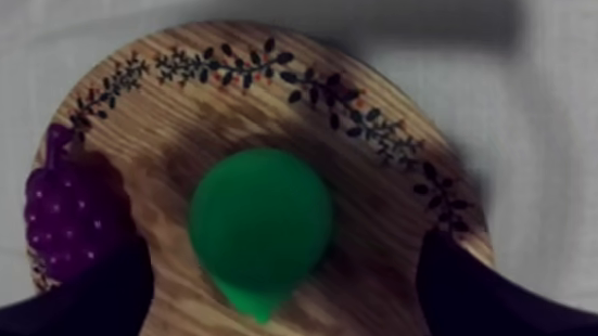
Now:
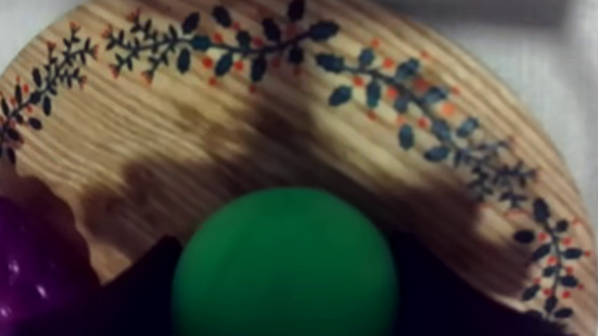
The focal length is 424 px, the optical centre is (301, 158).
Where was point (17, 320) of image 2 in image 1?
[78, 240]
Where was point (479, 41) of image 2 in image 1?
[386, 62]
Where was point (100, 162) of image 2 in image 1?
[146, 140]
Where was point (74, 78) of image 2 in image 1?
[133, 85]
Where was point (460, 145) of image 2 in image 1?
[369, 126]
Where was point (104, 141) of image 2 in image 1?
[150, 127]
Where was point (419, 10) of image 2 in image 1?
[347, 43]
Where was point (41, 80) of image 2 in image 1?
[109, 85]
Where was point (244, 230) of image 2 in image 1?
[229, 164]
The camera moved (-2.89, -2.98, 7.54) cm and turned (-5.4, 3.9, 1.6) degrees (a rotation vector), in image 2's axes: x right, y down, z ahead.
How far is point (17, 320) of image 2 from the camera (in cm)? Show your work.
Match in image 1: (78, 240)
Lens distortion: too large to triangulate
Depth ≈ 11.8 cm
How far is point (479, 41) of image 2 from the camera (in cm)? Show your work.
Match in image 1: (386, 62)
Lens distortion: too large to triangulate
Depth ≈ 11.8 cm
